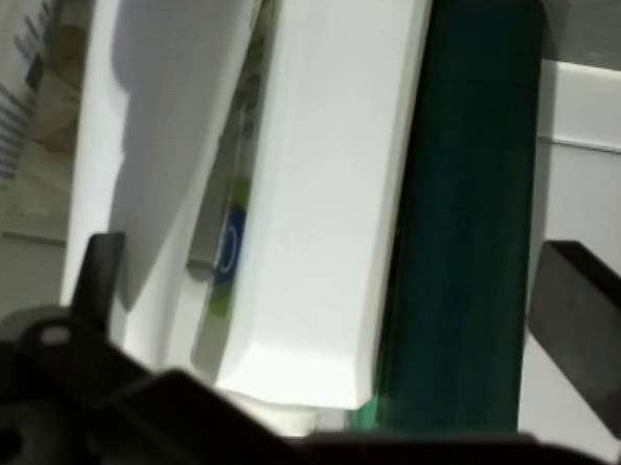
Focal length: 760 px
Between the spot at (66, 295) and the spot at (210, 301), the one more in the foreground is the spot at (66, 295).
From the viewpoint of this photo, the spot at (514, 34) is 0.247 m away.
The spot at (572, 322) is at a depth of 0.157 m.
